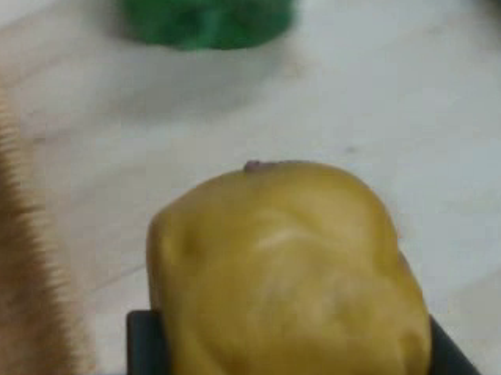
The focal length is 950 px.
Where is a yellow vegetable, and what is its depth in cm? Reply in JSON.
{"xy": [286, 294], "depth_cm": 15.2}
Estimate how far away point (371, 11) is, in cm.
36.6
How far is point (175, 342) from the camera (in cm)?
15.8
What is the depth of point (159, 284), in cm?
16.8
